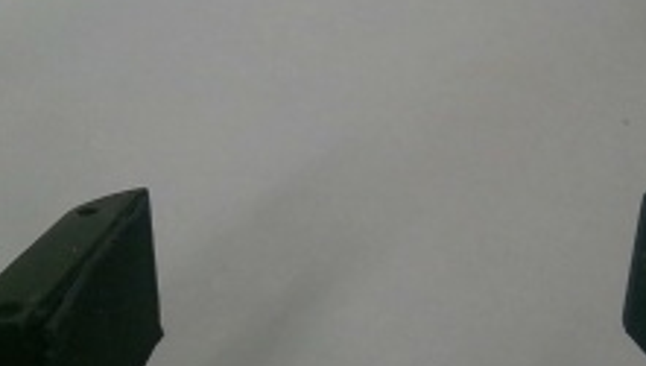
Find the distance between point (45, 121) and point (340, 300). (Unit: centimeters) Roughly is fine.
10 centimetres.
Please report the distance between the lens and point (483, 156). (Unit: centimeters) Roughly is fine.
21 centimetres.
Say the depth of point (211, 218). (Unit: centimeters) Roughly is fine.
17 centimetres.
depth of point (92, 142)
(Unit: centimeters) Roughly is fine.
18 centimetres.
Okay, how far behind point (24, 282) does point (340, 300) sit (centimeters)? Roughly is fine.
10 centimetres.
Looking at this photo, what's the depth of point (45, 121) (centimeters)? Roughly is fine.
18 centimetres.
